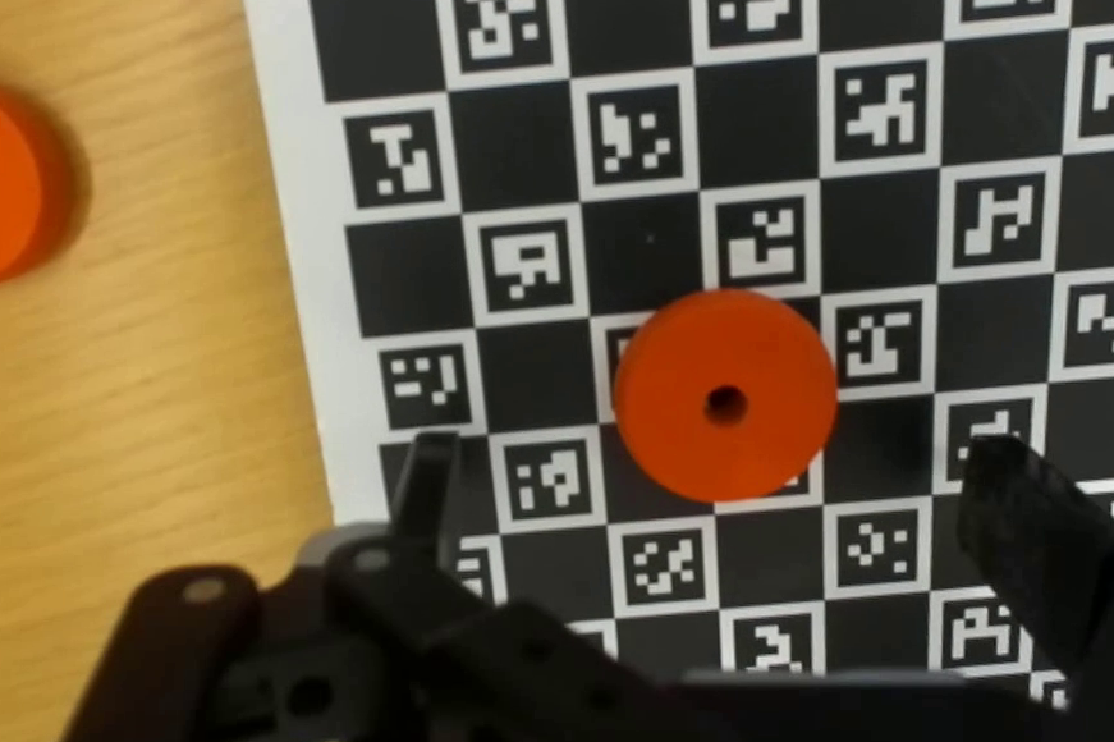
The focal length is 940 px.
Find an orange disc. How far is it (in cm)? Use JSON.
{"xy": [723, 386], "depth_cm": 15.8}
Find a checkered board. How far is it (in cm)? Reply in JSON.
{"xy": [917, 99], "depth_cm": 15.3}
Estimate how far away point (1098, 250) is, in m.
0.16
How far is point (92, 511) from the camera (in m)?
0.19
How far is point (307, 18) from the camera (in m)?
0.15
